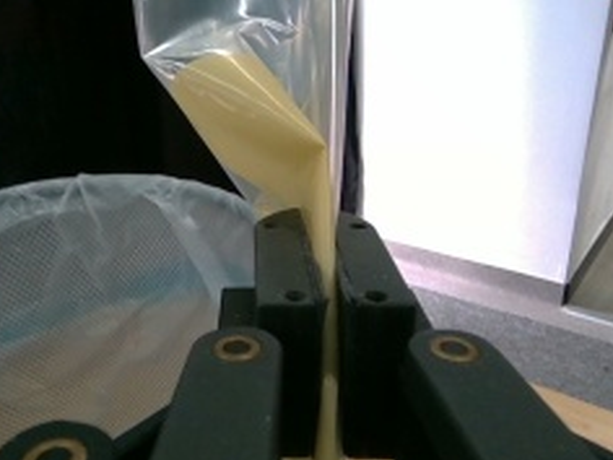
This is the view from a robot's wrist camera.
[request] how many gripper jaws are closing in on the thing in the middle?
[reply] two
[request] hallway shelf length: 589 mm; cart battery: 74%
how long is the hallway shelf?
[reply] the hallway shelf is 589 mm long.
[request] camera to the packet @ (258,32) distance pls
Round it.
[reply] 13 centimeters
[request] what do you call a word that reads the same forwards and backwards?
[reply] a palindrome
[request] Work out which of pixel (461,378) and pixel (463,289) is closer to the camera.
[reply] Pixel (461,378)
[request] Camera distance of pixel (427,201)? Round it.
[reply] 195 centimeters
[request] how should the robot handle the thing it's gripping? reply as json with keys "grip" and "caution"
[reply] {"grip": "light, steady pinch", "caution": "move slowly so the thin plastic doesn't tear or slip"}
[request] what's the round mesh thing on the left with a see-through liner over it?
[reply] a mesh waste bin
